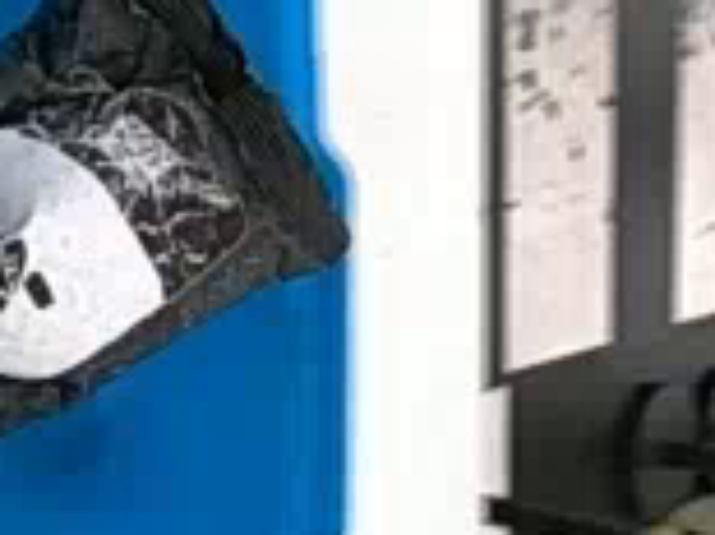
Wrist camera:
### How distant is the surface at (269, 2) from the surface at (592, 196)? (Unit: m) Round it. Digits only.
1.9

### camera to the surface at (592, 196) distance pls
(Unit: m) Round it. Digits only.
2.1

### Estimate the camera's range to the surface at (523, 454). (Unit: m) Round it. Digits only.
2.0

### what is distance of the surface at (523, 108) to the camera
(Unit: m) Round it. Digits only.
1.9

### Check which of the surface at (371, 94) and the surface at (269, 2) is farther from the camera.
surface at (371, 94)

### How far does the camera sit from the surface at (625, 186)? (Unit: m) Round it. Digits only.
2.2

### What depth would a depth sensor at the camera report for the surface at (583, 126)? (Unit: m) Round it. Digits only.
2.0

